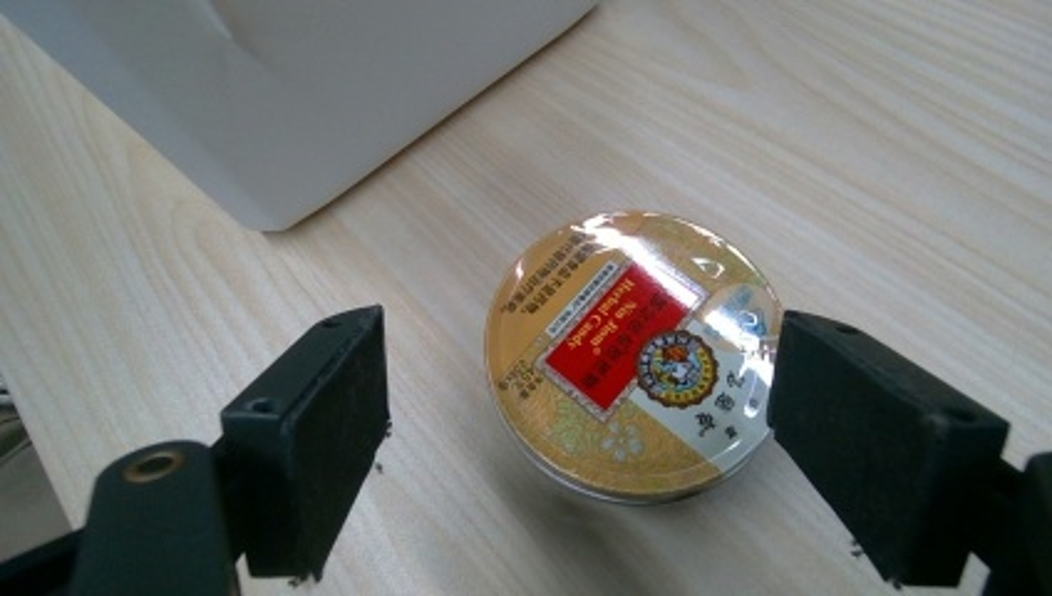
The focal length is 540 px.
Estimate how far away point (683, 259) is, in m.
0.13
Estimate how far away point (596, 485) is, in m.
0.11
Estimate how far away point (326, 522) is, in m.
0.07
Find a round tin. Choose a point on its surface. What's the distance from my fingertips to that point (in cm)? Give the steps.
Where the fingertips would meet: pixel (567, 329), depth ≈ 11.2 cm
Round tin: pixel (633, 326), depth ≈ 12.7 cm
Forward = object depth - fingertip depth = 12.7 - 11.2 = 1.5 cm
Right of the fingertips ≈ 1.7 cm
Down from the fingertips ≈ 0.0 cm
Straight-line distance = √(forward² + right² + down²) = √(1.5² + 1.7² + 0.0²) = 2.3 cm
